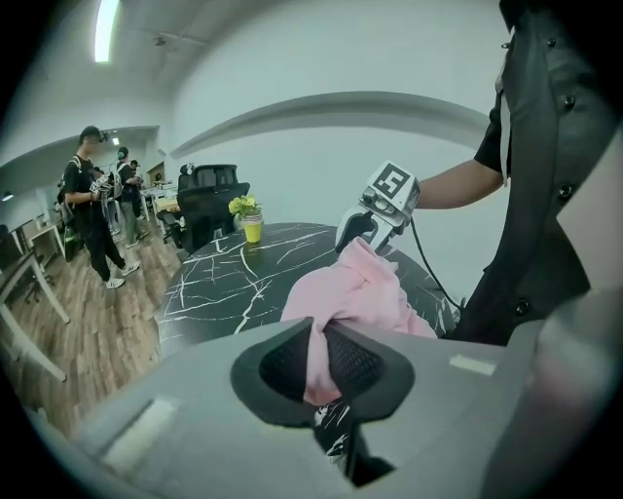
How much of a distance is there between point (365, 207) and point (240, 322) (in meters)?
0.33

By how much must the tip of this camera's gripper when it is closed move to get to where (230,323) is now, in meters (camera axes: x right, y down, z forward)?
(-0.163, 0.091, 0.122)

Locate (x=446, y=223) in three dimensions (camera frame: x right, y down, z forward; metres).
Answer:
(0.796, -0.130, 0.705)

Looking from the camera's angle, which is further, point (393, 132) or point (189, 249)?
point (189, 249)

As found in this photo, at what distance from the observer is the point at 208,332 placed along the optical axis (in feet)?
0.67

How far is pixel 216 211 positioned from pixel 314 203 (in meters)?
0.74

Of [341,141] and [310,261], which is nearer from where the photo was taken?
[310,261]

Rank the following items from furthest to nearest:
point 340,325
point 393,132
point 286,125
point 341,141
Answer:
1. point 286,125
2. point 341,141
3. point 393,132
4. point 340,325

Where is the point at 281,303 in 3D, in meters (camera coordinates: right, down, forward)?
(-0.068, 0.123, 0.293)

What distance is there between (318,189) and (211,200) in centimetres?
74.8

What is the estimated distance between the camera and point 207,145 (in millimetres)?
1507

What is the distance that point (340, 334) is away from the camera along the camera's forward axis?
85mm

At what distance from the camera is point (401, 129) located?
654 millimetres

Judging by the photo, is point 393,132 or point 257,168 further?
point 257,168

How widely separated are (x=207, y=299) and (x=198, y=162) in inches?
100.89

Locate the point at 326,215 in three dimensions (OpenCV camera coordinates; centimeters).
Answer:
(9.5, -22.2, 109.1)

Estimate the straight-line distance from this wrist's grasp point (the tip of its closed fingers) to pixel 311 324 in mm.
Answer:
17

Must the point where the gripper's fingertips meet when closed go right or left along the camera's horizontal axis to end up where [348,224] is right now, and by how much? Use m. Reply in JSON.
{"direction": "right", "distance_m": 0.062}

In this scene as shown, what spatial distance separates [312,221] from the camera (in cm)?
116.4

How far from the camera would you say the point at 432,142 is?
0.60m

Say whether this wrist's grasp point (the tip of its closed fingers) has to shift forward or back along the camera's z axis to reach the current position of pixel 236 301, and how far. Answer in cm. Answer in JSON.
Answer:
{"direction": "forward", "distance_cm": 17.0}

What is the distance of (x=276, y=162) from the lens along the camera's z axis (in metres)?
1.13

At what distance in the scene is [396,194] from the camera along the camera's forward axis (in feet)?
0.72

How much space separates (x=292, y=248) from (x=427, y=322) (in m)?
0.45

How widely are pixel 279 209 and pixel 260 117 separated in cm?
86.9

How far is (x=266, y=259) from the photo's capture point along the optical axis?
0.44 meters

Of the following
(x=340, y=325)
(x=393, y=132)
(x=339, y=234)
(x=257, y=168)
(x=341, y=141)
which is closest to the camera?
(x=340, y=325)
